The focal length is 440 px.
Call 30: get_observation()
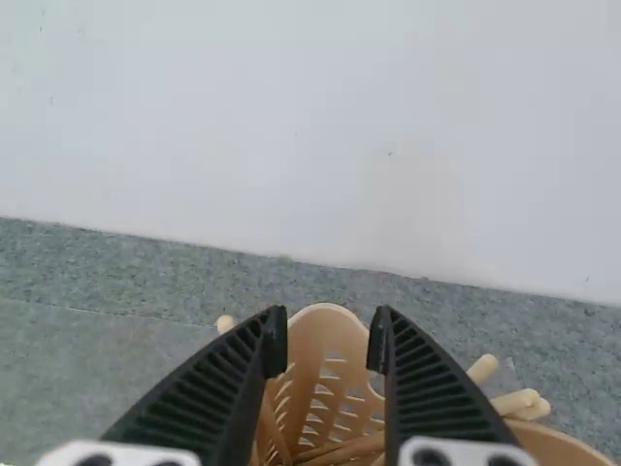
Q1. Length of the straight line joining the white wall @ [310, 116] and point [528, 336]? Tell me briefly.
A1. About 0.276 meters, straight-line.

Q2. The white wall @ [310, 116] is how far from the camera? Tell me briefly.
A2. Roughly 0.339 meters.

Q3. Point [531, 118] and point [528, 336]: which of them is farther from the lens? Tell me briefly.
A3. It would be point [528, 336].

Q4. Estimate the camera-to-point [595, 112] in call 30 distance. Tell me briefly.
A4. Somewhere near 0.328 meters.

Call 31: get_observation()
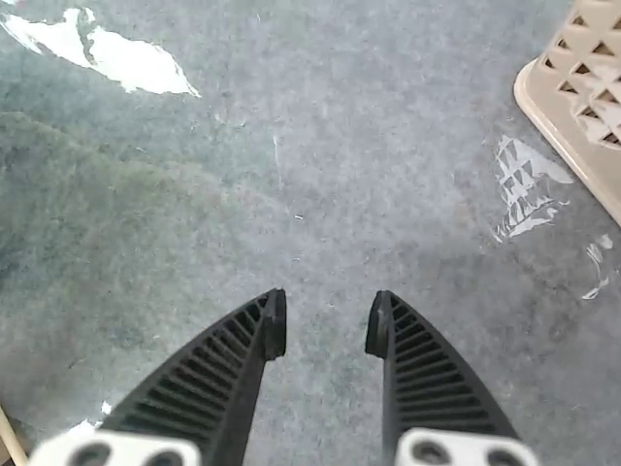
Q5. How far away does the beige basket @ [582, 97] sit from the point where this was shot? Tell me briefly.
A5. The beige basket @ [582, 97] sits about 0.201 meters away.

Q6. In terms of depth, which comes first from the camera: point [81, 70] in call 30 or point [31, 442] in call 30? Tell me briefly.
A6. It looks like point [31, 442] in call 30 is nearer.

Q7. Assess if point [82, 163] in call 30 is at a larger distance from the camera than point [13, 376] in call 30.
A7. Yes.

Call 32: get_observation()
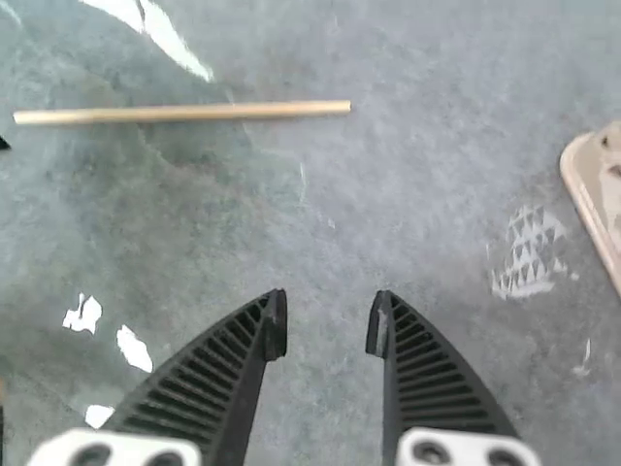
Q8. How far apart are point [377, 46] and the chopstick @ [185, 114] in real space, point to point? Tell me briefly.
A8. Just about 0.124 meters.

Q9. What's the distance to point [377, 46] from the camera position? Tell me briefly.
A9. About 0.271 meters.

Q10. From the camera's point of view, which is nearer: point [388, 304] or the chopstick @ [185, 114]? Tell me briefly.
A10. Point [388, 304].

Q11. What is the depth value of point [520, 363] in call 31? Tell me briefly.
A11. About 0.218 meters.

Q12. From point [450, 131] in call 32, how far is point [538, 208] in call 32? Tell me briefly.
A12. I'd say 0.066 meters.

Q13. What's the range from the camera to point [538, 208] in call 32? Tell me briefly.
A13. 0.250 meters, roughly.

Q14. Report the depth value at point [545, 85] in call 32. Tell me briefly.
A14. Roughly 0.267 meters from the viewpoint.

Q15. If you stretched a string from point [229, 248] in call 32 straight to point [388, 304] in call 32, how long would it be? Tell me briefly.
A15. Looks like 0.136 meters.

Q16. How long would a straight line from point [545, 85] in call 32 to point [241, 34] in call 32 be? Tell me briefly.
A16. ~0.189 meters

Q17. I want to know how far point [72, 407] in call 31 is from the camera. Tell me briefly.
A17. Maybe 0.235 meters.

